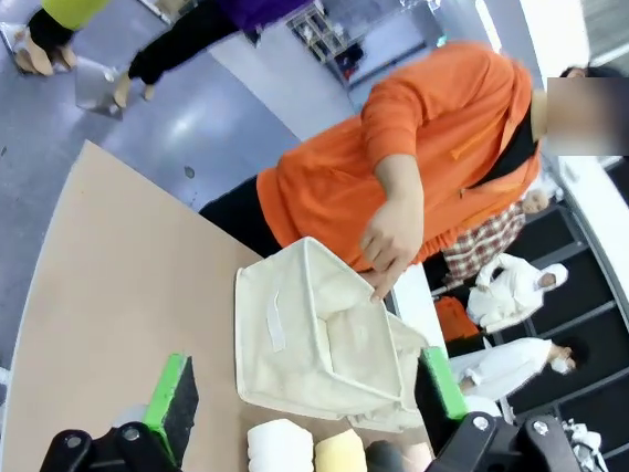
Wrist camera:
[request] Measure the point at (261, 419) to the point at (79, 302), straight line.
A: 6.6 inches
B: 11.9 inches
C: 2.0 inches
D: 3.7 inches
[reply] B
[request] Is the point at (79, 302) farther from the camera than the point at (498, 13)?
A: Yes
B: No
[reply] B
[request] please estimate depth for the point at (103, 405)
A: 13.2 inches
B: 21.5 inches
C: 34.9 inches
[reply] A
